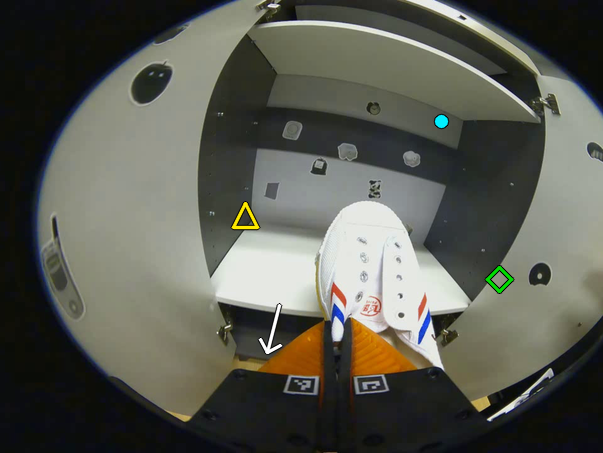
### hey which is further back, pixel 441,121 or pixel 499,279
Pixel 441,121

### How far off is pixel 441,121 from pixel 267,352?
0.756 metres

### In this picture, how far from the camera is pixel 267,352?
0.386 metres

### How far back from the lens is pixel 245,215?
0.471 metres

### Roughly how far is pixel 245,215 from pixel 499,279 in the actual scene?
0.567 metres

